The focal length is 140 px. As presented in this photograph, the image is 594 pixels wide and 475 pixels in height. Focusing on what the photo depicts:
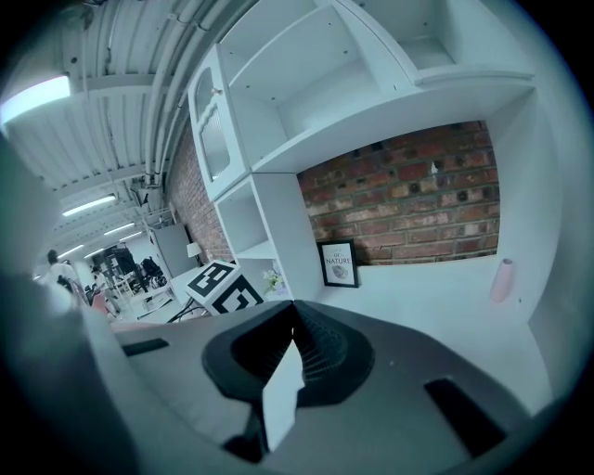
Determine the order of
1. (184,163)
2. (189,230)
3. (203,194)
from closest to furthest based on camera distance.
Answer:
(203,194) < (184,163) < (189,230)

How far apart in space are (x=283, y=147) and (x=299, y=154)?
6.6cm

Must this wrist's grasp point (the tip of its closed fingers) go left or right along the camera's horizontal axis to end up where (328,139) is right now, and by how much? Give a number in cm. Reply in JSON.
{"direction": "right", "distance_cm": 8.0}

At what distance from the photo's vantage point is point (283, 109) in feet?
1.537

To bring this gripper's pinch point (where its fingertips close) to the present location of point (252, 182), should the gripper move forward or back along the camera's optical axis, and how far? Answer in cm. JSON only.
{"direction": "forward", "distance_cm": 26.4}

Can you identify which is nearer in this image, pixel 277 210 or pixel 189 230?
pixel 277 210

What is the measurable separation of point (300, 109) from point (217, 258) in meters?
1.695

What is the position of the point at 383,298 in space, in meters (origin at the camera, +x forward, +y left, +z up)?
(0.410, -0.300, -0.224)

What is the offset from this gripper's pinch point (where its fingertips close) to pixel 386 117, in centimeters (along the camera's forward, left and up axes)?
(9.6, -18.8, 28.6)

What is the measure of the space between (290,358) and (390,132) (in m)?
0.675

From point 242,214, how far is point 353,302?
592 mm

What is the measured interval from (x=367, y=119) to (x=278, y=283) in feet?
1.646

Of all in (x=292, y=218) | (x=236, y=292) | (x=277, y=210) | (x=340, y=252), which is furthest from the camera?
(x=340, y=252)

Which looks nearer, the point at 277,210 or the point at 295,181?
the point at 277,210

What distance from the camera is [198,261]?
6.240 feet

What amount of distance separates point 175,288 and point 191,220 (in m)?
1.021

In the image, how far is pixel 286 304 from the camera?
101mm

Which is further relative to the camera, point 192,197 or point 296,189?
point 192,197

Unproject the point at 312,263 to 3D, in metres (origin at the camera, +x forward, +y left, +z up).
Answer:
(0.551, -0.064, -0.119)

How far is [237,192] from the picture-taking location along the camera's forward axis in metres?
0.463

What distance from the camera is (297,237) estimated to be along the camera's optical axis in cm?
49.2

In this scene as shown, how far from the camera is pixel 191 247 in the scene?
168.8 centimetres

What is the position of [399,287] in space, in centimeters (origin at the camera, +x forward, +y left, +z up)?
(42.6, -37.8, -19.8)

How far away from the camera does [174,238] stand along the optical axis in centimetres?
181.8

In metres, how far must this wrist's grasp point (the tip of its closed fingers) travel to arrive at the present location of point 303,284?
0.404

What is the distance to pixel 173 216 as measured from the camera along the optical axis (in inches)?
87.84

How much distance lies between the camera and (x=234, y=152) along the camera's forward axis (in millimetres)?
354
